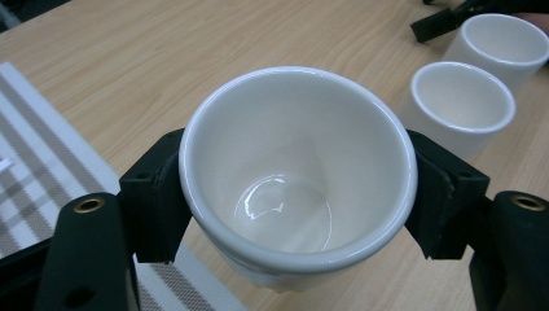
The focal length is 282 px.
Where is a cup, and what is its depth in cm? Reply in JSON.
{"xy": [298, 175], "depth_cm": 13.3}
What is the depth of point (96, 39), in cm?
34.1
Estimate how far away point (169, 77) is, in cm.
30.1
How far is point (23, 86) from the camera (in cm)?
30.2
